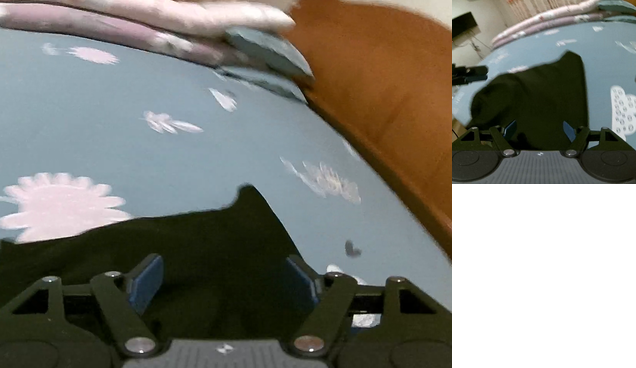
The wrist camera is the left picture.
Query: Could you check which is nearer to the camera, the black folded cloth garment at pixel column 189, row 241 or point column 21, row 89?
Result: the black folded cloth garment at pixel column 189, row 241
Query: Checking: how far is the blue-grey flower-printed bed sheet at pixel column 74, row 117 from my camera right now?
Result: approx. 41.3 centimeters
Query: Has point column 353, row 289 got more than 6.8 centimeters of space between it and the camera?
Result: yes
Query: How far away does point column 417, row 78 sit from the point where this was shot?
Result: approx. 81.6 centimeters
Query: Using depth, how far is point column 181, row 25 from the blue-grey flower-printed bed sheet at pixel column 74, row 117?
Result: approx. 72.9 centimeters
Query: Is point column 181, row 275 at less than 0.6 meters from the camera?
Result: yes
